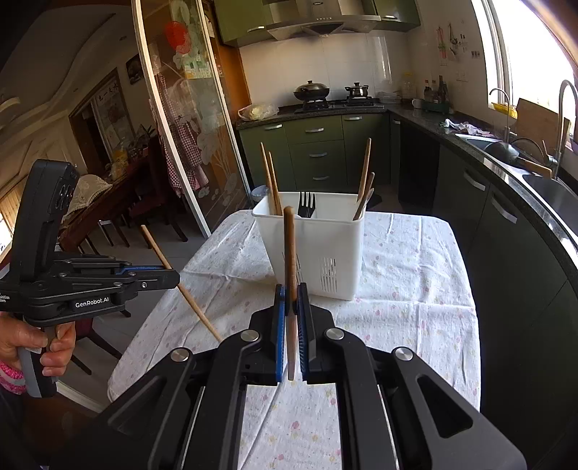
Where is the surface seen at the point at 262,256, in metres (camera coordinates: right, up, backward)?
(-0.052, -0.038, -0.465)

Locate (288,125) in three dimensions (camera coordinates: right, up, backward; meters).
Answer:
(0.012, 0.928, -1.670)

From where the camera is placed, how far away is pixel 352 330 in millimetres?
298

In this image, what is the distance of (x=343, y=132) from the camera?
5.390 ft

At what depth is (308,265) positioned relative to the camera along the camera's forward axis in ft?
1.033

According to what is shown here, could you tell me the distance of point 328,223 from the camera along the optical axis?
0.823 feet

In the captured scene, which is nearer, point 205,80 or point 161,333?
point 161,333

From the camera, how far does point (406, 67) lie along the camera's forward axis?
1.511m

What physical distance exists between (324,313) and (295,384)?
0.729 ft

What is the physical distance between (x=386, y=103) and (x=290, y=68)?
100.5 cm

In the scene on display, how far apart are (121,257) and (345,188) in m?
2.463

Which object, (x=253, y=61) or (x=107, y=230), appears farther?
(x=107, y=230)

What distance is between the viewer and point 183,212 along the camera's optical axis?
7.670 feet

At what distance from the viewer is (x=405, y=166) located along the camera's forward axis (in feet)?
4.422

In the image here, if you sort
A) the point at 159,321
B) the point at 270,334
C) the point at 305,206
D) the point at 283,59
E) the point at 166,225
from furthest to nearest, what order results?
the point at 166,225, the point at 283,59, the point at 159,321, the point at 305,206, the point at 270,334

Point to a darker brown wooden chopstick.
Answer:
(289,250)

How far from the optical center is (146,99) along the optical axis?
2035 millimetres

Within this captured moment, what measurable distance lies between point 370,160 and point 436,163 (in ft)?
3.177
